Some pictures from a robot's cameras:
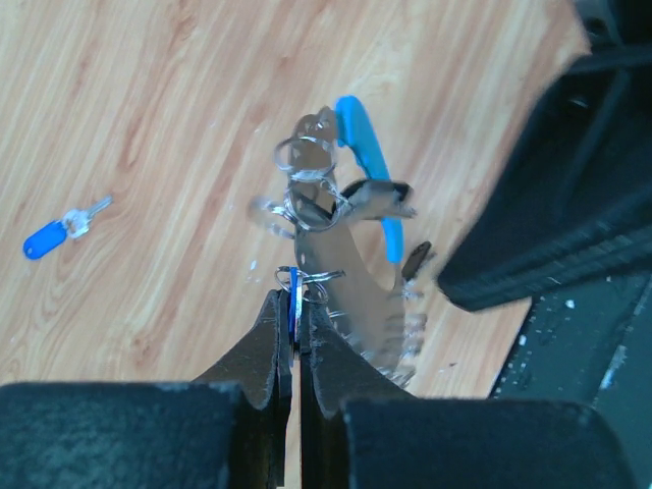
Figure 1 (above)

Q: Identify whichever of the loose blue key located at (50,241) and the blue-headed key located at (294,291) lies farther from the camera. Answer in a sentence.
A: The loose blue key is the more distant one.
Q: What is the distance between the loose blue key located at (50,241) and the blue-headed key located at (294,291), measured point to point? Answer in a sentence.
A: My estimate is 0.357 m.
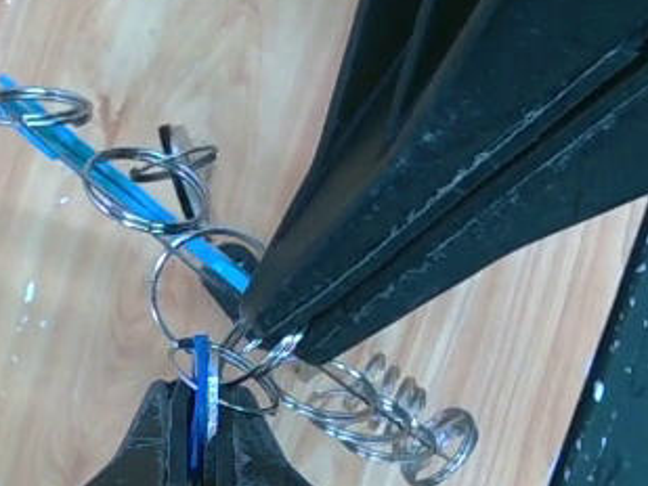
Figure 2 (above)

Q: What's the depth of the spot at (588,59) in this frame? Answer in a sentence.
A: I'd estimate 0.105 m.
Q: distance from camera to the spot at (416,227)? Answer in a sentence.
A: The depth is 0.124 m.
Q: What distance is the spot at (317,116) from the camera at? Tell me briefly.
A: 0.353 m.
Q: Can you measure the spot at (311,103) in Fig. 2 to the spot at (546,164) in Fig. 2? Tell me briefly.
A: Just about 0.244 m.
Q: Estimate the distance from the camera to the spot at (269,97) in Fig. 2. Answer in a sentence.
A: The depth is 0.353 m.
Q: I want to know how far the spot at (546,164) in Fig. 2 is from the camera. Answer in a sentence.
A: The depth is 0.115 m.
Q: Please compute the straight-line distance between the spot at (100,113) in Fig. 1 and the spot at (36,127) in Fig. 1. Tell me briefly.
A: Estimated: 0.069 m.
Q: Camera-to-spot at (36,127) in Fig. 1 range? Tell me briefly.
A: Around 0.403 m.
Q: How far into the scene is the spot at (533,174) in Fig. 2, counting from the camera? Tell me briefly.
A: Approximately 0.116 m.
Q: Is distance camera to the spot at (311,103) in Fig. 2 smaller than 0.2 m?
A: no
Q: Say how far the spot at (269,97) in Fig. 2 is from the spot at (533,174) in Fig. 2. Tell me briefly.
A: Just about 0.246 m.
